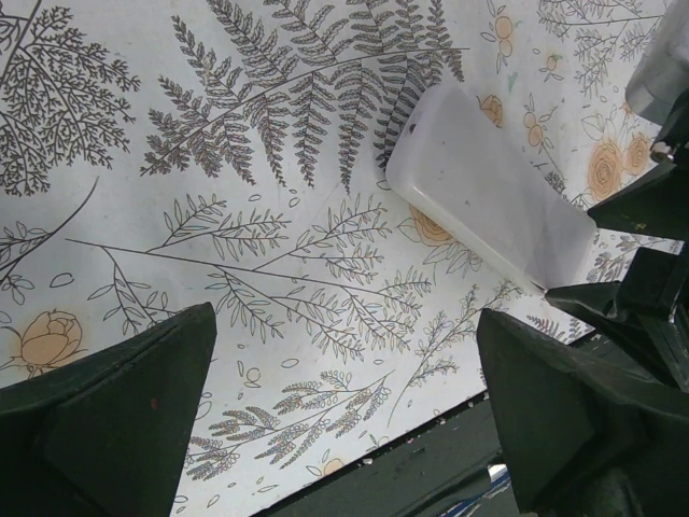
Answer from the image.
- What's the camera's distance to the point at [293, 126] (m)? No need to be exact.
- Approx. 0.19 m
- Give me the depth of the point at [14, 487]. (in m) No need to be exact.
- Approx. 0.06 m
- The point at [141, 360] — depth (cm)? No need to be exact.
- Approx. 10 cm
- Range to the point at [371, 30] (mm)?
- Approx. 198 mm
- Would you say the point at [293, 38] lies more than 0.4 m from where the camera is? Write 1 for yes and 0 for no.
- 0
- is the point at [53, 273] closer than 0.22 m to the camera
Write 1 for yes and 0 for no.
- 1
